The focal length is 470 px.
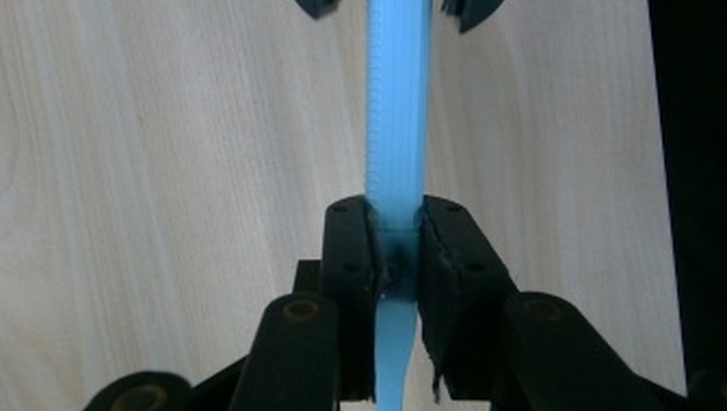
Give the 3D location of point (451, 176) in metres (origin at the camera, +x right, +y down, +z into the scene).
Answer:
(0.033, -0.011, 0.178)

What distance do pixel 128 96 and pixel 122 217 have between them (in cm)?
4.8

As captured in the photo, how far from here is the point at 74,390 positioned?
0.634ft

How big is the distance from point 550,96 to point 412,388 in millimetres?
124

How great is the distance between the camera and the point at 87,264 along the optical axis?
0.187 m

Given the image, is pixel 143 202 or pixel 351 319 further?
pixel 143 202

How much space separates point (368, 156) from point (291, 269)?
10.8 cm

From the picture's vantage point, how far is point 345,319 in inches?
2.75

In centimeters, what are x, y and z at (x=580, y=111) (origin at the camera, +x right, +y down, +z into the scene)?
(8.0, -3.5, 17.3)

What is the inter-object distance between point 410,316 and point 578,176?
0.114m

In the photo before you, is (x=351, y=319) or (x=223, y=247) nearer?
(x=351, y=319)

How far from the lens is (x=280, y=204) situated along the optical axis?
0.595 ft

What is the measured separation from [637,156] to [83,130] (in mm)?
212

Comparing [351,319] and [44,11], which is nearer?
[351,319]

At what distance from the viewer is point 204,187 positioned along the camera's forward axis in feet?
0.597

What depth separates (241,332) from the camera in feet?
0.616

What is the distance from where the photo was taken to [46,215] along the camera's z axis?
186 mm

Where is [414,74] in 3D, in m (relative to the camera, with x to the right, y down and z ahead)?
(0.009, -0.022, 0.080)

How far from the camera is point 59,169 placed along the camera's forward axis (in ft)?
0.601

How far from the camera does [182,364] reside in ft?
0.624
